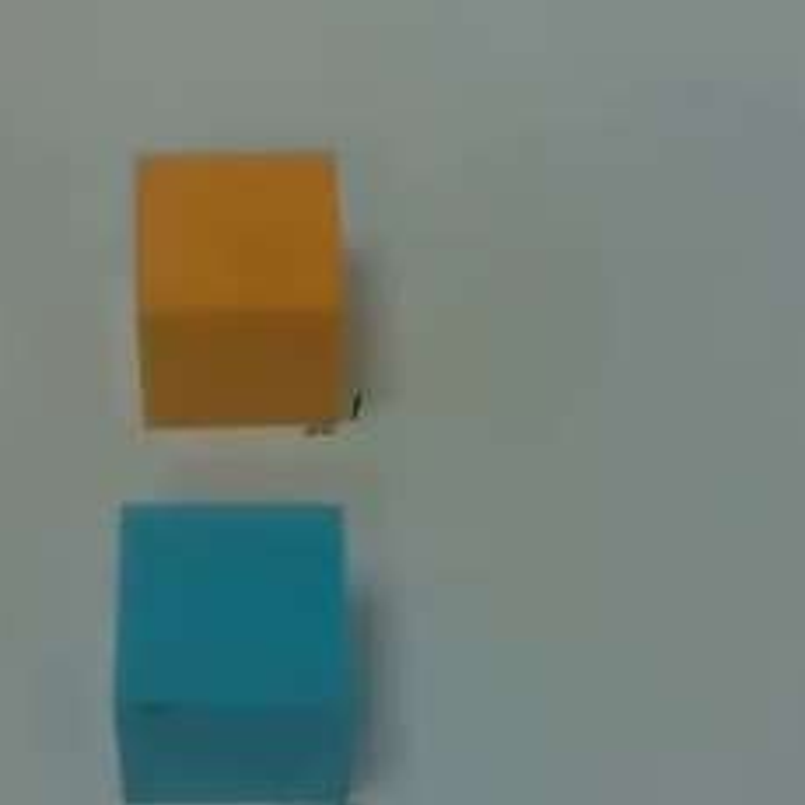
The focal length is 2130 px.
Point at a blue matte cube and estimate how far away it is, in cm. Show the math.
Position in the image: (232, 691)
Edges: (234, 505), (234, 803)
Apparent size = 803 - 505 = 298 px
Actual size ~ 5.4 cm
Distance from the camera = focal length * actual size / apparent size = 2130 * 5.4 / 298 = 38.6 cm
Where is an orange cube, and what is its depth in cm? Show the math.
Position in the image: (239, 260)
Edges: (241, 155), (241, 425)
Apparent size = 425 - 155 = 270 px
Actual size ~ 5.5 cm
Distance from the camera = focal length * actual size / apparent size = 2130 * 5.5 / 270 = 43.4 cm
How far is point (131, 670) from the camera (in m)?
0.363
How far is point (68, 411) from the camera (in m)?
0.443
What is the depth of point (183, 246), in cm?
41.6
